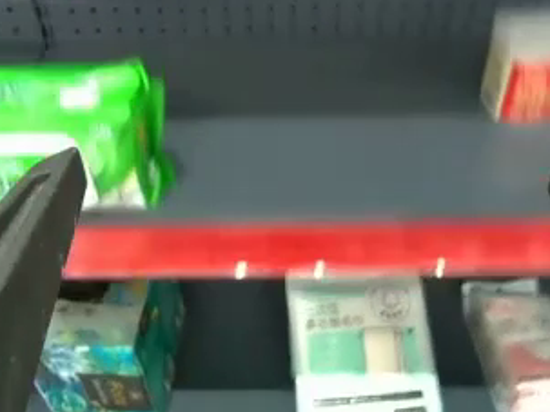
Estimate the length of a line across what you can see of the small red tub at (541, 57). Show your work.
Real size ≈ 10.0 cm
Opposite edges: (541, 8), (541, 122)
Apparent size = 122 - 8 = 114 px
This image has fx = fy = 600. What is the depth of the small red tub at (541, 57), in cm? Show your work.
Depth = focal length · real size / apparent size = 600 · 10.0 / 114 = 52.6 cm
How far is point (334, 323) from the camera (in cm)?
75.8
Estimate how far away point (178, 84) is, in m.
0.611
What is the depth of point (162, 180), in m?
0.470
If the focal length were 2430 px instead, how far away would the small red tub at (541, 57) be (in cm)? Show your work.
Depth = focal length · real size / apparent size = 2430 · 10.0 / 114 = 213.2 cm
